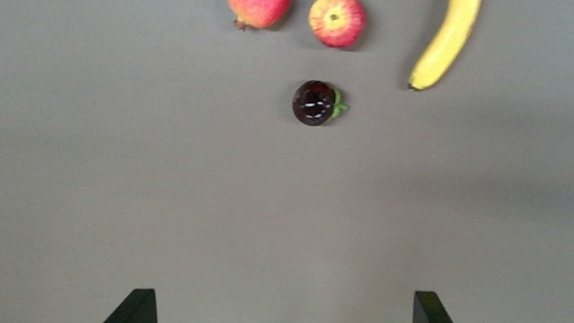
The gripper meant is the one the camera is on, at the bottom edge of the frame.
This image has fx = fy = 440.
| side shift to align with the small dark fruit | Right by 0.016 meters. |
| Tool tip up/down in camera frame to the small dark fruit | Up. |
